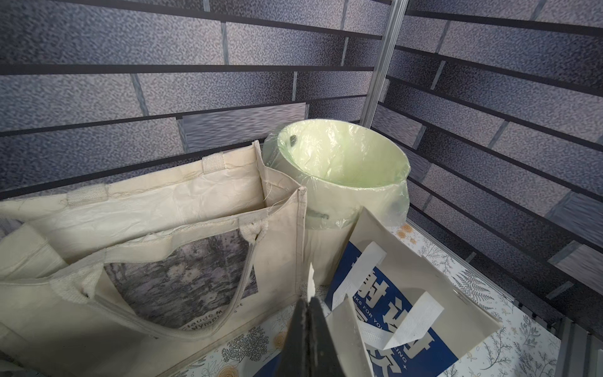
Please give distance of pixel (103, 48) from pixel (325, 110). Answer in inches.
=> approximately 21.2 inches
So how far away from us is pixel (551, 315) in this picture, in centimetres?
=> approximately 55.4 centimetres
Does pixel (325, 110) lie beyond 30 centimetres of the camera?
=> yes
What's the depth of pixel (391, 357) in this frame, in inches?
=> approximately 13.7 inches
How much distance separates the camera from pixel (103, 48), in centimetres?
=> approximately 33.7 centimetres
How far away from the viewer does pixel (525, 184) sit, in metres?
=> approximately 0.525 metres
